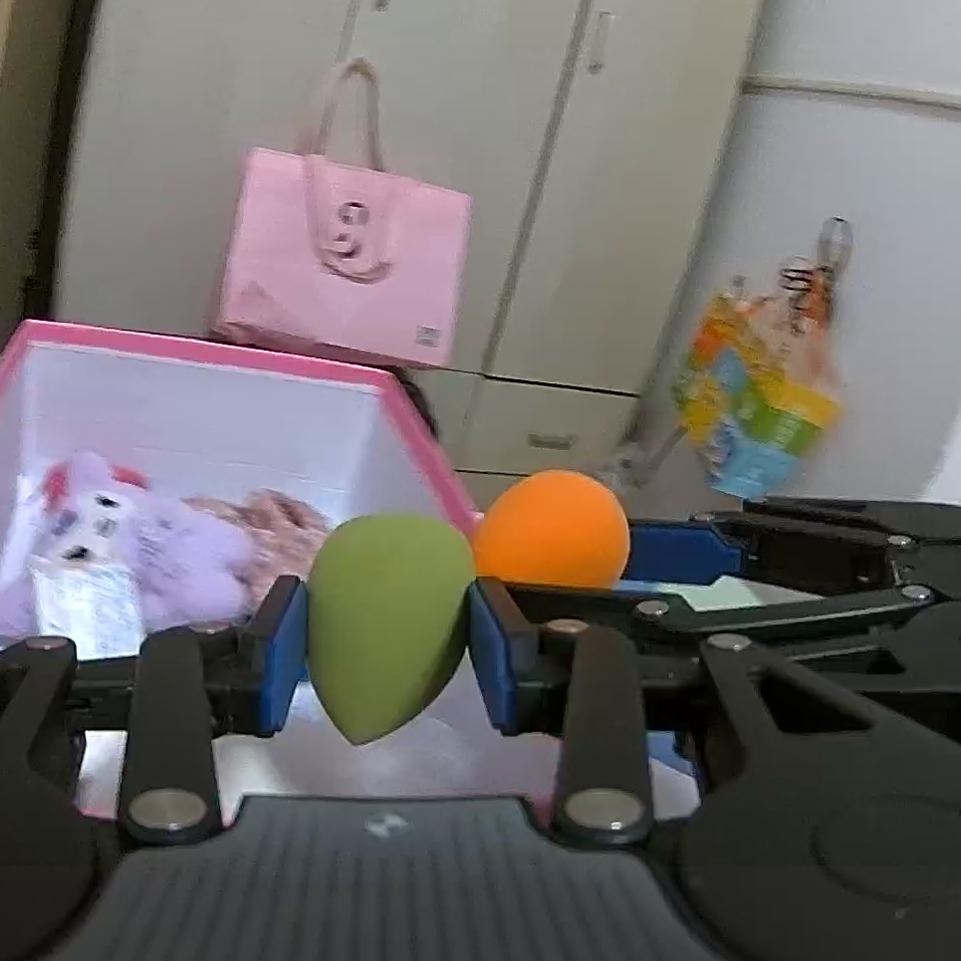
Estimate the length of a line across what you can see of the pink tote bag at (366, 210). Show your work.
Actual span ≈ 31.1 cm
Edges: (242, 191), (467, 226)
Apparent span = √((467 - 242)² + (226 - 191)²) = 228 px
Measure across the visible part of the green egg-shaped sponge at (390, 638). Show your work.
Actual span ≈ 4.3 cm
Edges: (390, 514), (390, 731)
Apparent span = 731 - 514 = 217 px
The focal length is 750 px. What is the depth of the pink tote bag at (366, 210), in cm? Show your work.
Distance from the camera = focal length × actual span / apparent span = 750 × 31.1 / 228 = 102.3 cm
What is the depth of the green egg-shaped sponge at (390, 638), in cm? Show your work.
Distance from the camera = focal length × actual span / apparent span = 750 × 4.3 / 217 = 14.9 cm
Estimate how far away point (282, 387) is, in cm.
40.1
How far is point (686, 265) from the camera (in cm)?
124.6
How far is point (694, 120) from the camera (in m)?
1.116
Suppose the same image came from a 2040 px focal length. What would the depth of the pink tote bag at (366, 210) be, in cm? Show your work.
Distance from the camera = focal length × actual span / apparent span = 2040 × 31.1 / 228 = 278.3 cm
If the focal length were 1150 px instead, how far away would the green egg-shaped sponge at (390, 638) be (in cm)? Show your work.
Distance from the camera = focal length × actual span / apparent span = 1150 × 4.3 / 217 = 22.8 cm
